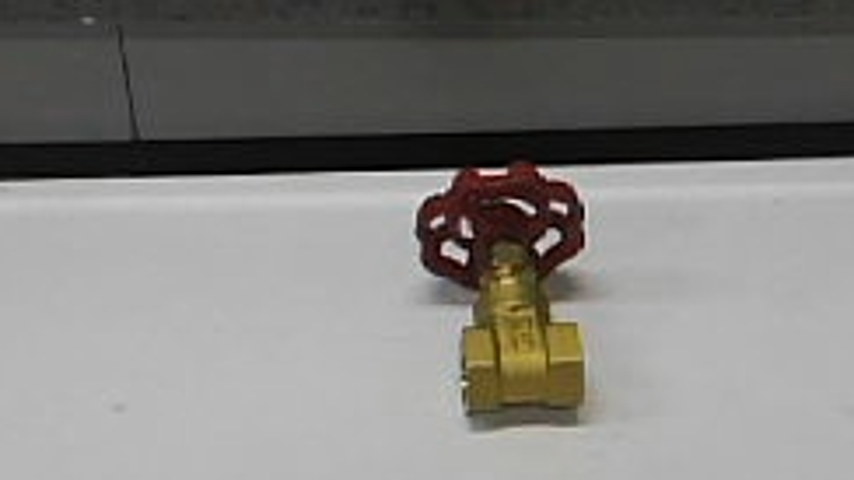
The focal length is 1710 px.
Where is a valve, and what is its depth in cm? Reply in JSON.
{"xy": [502, 232], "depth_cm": 52.0}
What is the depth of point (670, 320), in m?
0.541
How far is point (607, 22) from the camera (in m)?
0.565
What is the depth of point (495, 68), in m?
0.579
